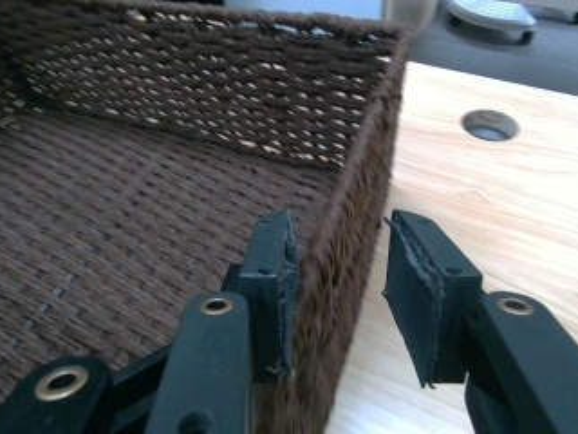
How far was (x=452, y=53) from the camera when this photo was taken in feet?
5.356

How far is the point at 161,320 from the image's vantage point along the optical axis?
0.230 metres

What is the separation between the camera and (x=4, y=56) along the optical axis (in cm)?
36.7

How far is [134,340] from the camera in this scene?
0.223 m

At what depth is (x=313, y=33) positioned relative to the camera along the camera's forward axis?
9.26 inches

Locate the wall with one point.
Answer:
(363,181)

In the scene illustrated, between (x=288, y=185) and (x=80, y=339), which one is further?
(x=288, y=185)

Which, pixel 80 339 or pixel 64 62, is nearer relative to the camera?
pixel 80 339

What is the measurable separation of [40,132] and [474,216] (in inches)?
14.79

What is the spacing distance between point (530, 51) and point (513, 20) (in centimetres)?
14.8

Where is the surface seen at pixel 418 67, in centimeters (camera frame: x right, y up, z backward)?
(14.5, 16.7, -43.1)

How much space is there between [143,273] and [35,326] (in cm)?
6.5

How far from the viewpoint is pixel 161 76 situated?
31.0cm

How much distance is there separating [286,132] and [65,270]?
0.575 ft

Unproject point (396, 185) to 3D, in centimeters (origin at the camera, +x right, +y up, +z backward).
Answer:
(8.6, 2.5, -30.8)

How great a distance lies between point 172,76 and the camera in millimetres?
304

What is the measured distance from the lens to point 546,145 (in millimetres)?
325

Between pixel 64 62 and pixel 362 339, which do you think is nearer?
pixel 362 339
